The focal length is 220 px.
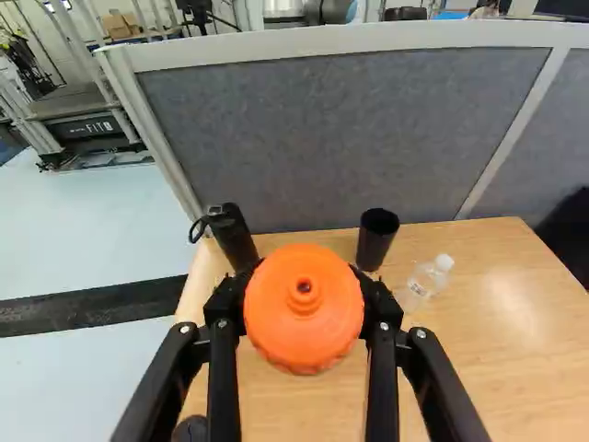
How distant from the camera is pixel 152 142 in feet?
1.60

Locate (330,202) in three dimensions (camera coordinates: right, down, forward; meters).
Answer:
(0.086, -0.086, 0.673)

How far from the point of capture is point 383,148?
556mm

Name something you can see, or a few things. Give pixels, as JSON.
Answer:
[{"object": "orange cap", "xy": [305, 308]}]

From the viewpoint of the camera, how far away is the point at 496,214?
0.76m

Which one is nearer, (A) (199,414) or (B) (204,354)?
(B) (204,354)

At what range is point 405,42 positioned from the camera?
40.1cm

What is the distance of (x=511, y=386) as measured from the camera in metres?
0.43

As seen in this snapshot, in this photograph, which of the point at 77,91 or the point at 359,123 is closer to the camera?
the point at 359,123

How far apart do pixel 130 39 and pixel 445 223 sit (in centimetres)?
551.0

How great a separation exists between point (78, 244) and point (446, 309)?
95.98 inches

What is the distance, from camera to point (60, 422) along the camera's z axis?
0.95 metres

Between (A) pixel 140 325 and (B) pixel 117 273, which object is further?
(B) pixel 117 273

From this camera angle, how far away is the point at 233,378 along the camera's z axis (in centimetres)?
9.6

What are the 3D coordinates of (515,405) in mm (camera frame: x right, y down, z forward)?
(410, 338, 405)

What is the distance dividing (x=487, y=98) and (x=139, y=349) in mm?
1726

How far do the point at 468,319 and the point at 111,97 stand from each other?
300.1cm

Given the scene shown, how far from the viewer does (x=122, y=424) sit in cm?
7.6
